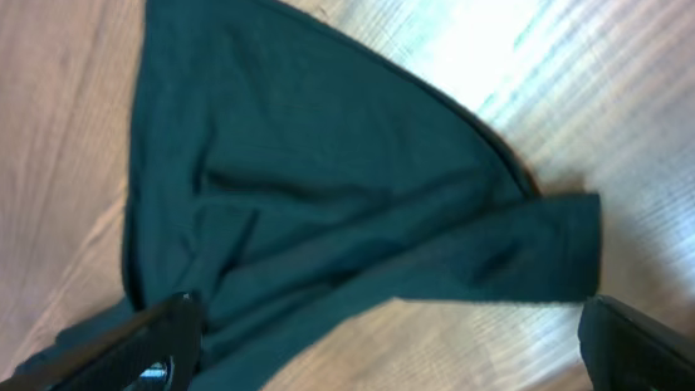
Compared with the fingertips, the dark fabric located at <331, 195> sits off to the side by 4.5cm left.
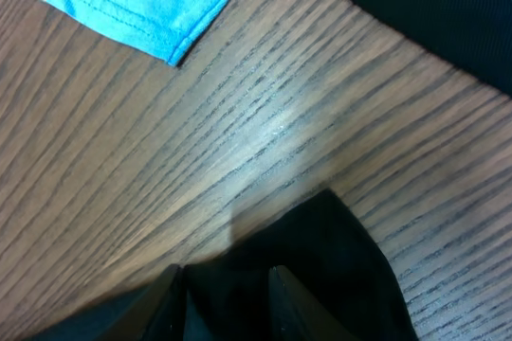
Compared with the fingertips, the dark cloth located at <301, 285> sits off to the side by 1.9cm right.
